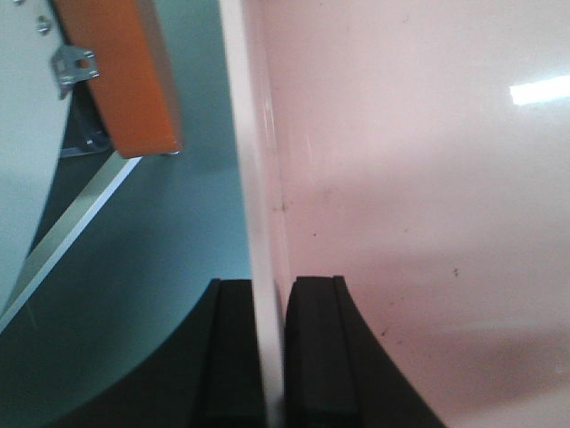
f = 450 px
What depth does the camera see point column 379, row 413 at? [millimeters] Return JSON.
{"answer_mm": 69}
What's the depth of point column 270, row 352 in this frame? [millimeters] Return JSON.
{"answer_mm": 86}
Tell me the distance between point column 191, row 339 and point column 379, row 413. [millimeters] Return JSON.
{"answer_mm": 38}
